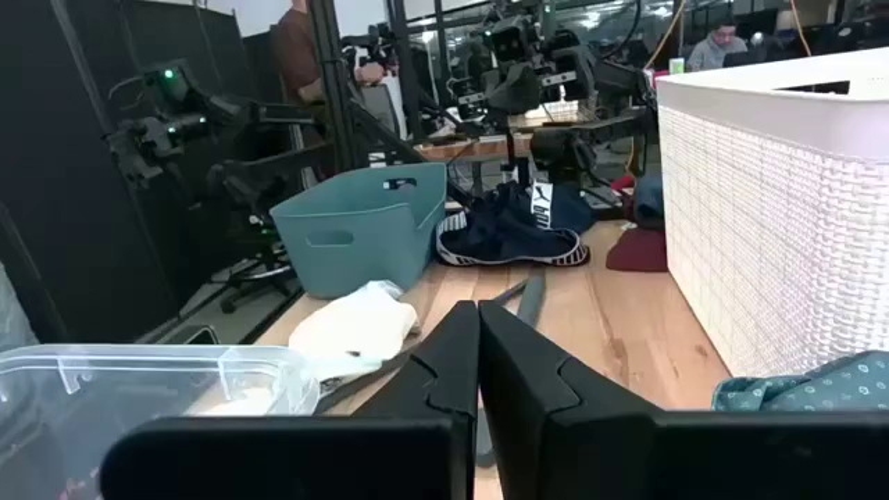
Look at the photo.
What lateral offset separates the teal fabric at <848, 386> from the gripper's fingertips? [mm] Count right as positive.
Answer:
147
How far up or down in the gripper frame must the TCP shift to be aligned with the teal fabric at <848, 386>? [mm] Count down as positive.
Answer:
55
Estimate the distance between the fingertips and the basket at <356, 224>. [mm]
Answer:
415
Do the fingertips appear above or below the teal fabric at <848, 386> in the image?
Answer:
above
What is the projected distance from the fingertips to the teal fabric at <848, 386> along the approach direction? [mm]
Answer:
49
